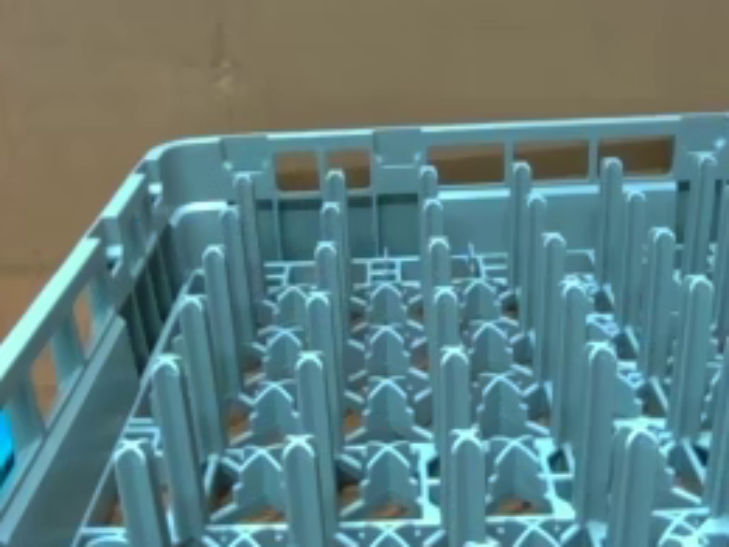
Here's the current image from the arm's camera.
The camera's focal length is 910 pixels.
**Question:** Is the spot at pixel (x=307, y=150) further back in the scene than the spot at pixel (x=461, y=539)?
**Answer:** yep

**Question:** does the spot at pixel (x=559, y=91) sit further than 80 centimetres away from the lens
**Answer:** nope

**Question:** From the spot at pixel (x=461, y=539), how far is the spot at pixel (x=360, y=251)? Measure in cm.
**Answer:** approximately 27.6 centimetres

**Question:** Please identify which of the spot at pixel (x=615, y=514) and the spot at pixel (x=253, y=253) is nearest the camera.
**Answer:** the spot at pixel (x=615, y=514)

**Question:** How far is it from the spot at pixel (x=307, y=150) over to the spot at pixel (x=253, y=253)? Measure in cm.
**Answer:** approximately 7.3 centimetres

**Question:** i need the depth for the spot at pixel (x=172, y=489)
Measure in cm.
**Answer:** approximately 35.6 centimetres

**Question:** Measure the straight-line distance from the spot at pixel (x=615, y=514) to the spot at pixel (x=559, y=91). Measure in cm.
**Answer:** approximately 34.7 centimetres

